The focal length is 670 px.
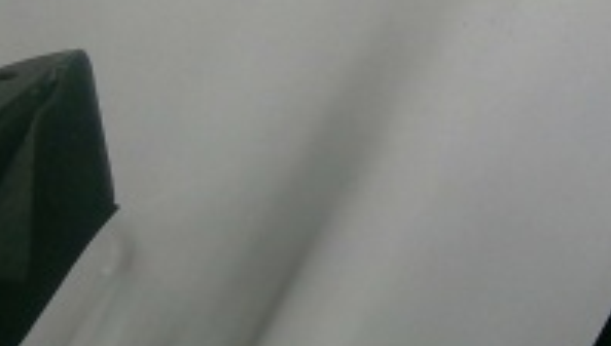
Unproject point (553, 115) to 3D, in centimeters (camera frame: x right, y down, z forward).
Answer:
(7.7, -1.8, 20.0)

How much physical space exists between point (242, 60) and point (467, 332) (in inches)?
3.86

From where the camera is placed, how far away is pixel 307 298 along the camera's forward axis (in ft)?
0.589

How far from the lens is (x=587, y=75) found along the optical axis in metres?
0.204

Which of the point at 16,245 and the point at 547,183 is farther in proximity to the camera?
the point at 547,183

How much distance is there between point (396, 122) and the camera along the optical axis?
187mm

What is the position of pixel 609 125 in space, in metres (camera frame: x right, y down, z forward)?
(0.098, -0.015, 0.204)

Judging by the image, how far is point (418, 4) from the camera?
191mm

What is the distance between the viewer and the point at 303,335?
17.9 cm

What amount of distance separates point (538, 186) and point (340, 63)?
0.071 meters

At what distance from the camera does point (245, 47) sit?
0.587ft

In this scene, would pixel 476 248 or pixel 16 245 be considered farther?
pixel 476 248

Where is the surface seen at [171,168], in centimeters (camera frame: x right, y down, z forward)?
(-3.3, -0.2, 17.3)

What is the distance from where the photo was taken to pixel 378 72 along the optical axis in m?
0.187

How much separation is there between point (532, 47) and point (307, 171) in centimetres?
8.1

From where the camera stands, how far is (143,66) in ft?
0.567

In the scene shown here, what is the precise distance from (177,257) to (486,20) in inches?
4.37

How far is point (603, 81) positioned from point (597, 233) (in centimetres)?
4.9

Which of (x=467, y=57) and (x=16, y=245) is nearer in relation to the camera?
(x=16, y=245)

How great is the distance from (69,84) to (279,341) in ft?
0.361

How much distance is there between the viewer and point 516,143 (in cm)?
19.6
